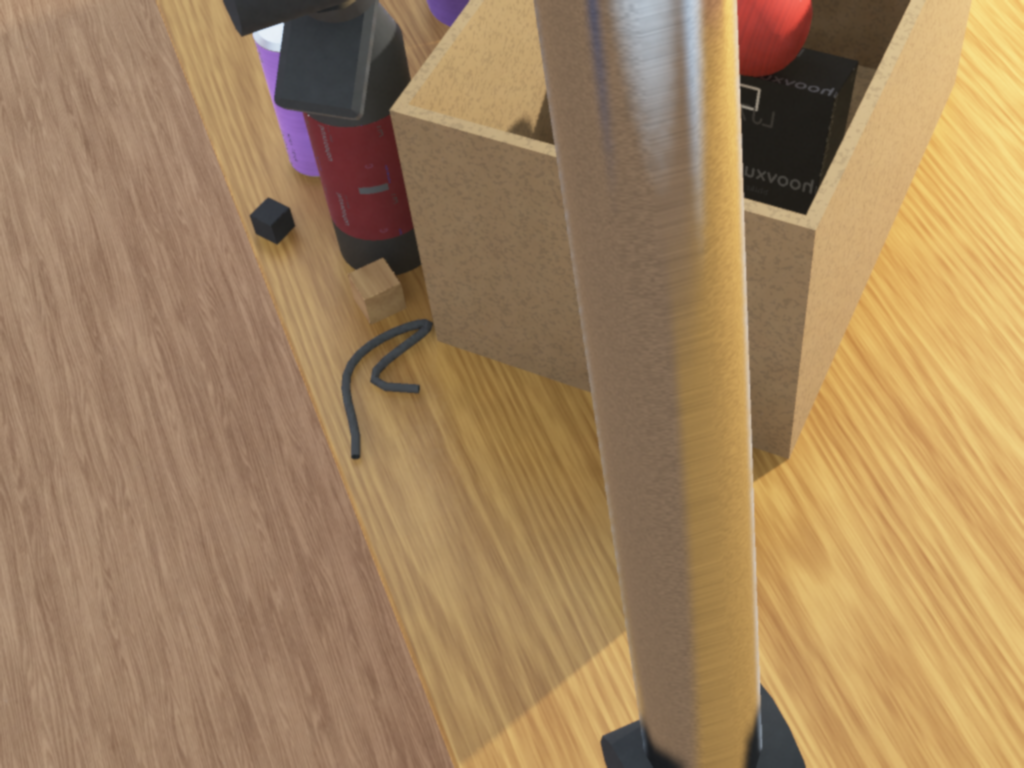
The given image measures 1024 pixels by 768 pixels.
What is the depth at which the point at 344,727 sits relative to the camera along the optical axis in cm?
163.9

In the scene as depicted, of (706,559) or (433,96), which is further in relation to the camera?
(433,96)

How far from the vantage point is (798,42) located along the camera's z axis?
967 mm

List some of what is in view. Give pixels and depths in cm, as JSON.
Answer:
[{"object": "cube", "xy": [377, 291], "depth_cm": 102.9}]

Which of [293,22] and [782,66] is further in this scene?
[782,66]

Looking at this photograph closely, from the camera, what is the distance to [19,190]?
2199 millimetres

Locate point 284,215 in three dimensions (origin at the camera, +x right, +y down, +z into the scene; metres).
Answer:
(-0.170, -0.126, 1.094)

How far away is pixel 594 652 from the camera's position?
0.881m

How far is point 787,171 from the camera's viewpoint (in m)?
1.034

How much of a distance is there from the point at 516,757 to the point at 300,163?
50.7 centimetres

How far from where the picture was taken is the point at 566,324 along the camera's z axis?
37.26 inches

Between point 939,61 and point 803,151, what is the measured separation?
113mm

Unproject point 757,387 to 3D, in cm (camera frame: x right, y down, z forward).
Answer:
(15.2, 0.2, 90.5)

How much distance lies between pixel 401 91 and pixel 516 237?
0.457 feet

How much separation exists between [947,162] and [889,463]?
277 mm

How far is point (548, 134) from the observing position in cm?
108.4

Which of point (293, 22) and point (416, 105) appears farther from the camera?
point (416, 105)

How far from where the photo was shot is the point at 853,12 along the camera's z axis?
1.123m
